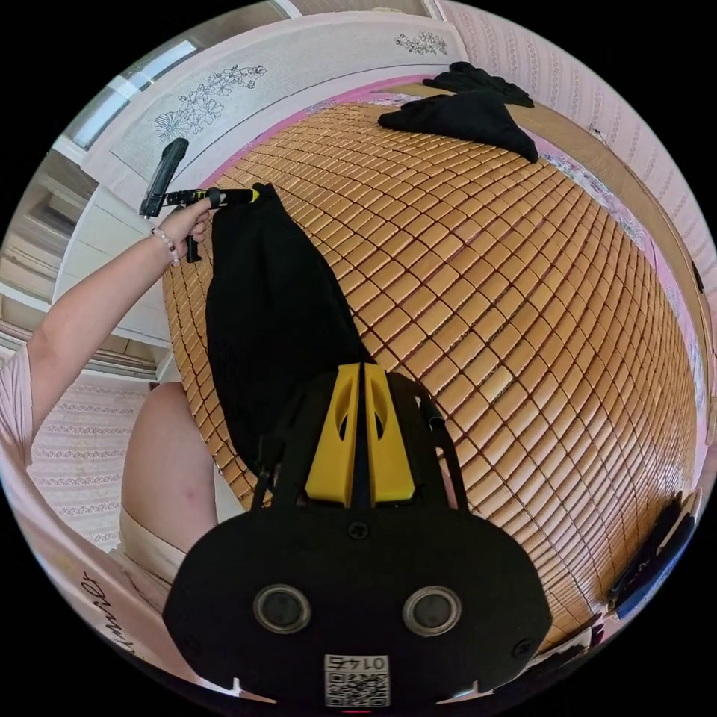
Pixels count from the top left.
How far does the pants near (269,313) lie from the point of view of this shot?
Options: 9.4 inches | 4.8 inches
9.4 inches
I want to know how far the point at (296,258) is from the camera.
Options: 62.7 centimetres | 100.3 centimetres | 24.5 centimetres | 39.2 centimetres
24.5 centimetres
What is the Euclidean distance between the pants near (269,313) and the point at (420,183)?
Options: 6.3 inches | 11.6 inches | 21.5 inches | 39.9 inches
11.6 inches
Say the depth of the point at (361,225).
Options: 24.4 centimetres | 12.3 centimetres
24.4 centimetres
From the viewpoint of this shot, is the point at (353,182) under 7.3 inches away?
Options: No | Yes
No
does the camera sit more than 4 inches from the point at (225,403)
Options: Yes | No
Yes
